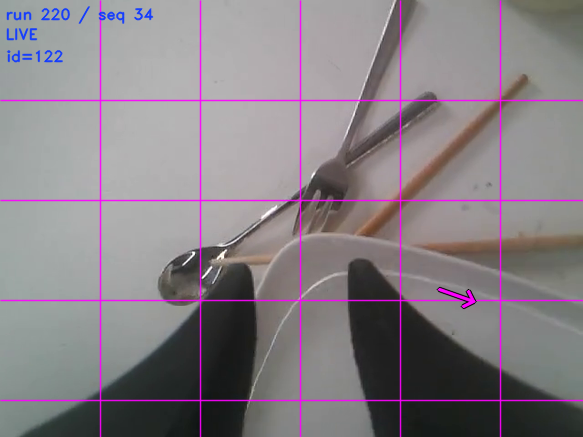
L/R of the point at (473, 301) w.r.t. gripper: right
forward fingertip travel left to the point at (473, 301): 12 centimetres
